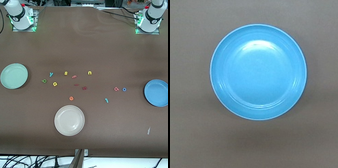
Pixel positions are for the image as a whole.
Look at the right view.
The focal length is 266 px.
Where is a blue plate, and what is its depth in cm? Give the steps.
Location: (258, 72)
Endpoints: (209, 72), (306, 72)
Size in pixels = 306 − 209 = 97 px
Physical size ≈ 19.8 cm
Distance = focal length × physical size / size in pixels = 266 × 19.8 / 97 = 54.3 cm
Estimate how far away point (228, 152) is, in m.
0.60
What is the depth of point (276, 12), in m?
0.54
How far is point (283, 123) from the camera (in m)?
0.59
